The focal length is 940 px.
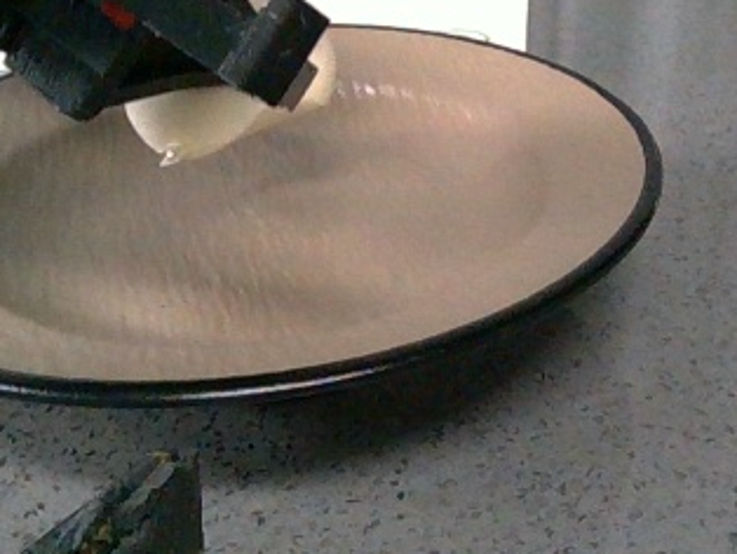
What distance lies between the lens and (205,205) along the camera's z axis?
0.311 meters

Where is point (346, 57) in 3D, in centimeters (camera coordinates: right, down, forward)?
(-0.8, -8.1, 34.8)

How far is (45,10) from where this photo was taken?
22.1 cm

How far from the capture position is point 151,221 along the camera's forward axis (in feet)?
1.000

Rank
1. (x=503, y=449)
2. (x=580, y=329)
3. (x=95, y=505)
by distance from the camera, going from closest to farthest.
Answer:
(x=95, y=505) < (x=503, y=449) < (x=580, y=329)

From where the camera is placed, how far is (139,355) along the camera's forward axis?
0.202 metres

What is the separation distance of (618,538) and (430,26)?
38.5 cm

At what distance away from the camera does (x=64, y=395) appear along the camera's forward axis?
0.185m

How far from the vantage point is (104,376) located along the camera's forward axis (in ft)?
0.621

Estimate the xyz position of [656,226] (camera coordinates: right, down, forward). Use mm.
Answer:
(101, -18, 318)

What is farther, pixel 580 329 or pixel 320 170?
pixel 320 170

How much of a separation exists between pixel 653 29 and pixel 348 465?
39.6 cm

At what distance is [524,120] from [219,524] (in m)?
0.163

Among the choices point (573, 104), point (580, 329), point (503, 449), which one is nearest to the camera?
point (503, 449)

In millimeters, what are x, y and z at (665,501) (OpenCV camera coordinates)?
(67, 51, 206)

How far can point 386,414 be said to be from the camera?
0.239 meters

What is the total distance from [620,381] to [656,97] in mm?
227

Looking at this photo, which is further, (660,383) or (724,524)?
(660,383)

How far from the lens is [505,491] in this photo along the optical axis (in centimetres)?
21.3

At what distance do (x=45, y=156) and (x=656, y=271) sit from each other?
197mm

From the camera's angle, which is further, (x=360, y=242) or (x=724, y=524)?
(x=360, y=242)

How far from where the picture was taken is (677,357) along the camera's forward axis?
0.830 feet

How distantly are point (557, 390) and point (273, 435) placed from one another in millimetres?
74
